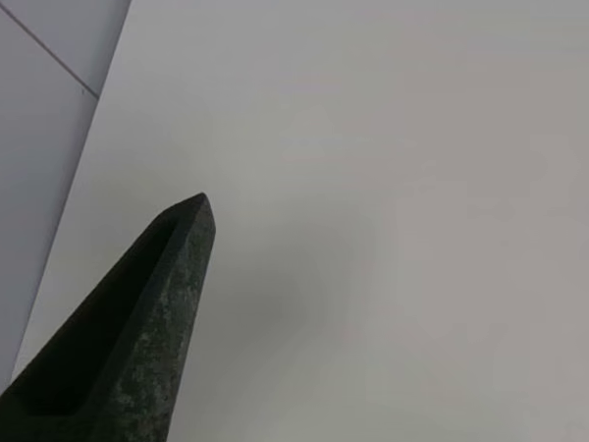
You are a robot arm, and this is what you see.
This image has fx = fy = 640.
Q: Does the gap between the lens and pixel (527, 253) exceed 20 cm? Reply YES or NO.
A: YES
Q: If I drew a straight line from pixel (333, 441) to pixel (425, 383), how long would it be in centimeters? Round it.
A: 5
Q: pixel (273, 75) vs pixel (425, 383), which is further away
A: pixel (273, 75)
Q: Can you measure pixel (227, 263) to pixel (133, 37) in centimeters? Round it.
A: 16
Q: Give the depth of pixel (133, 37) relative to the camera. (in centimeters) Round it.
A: 42
